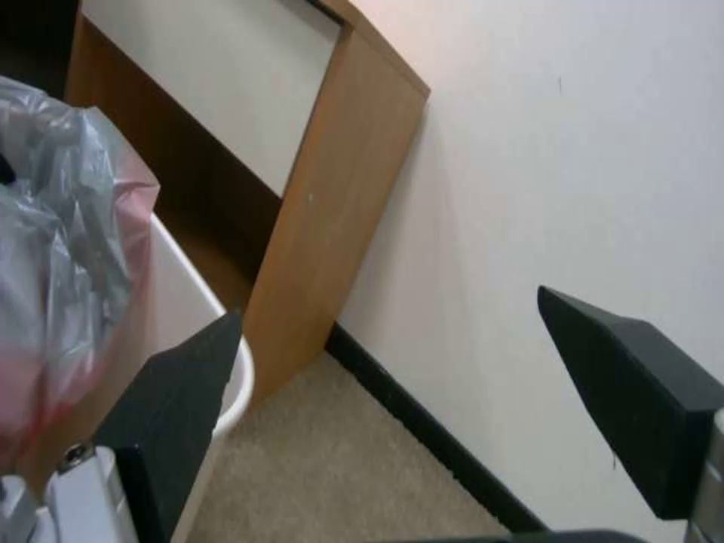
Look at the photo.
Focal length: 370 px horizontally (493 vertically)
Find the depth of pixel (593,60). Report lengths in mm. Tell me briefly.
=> The image puts pixel (593,60) at a depth of 551 millimetres.
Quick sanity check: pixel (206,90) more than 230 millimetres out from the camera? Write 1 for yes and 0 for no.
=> 1
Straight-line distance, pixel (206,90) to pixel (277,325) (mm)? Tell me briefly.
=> The distance from pixel (206,90) to pixel (277,325) is 244 millimetres.
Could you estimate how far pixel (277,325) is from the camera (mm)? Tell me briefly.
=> The distance from the camera to pixel (277,325) is 521 millimetres.
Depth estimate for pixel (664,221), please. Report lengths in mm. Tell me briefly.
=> The image puts pixel (664,221) at a depth of 544 millimetres.
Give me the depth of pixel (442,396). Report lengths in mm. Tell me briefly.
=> The range from the camera to pixel (442,396) is 724 millimetres.
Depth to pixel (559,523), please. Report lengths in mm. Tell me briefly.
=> Pixel (559,523) is at a depth of 661 millimetres.
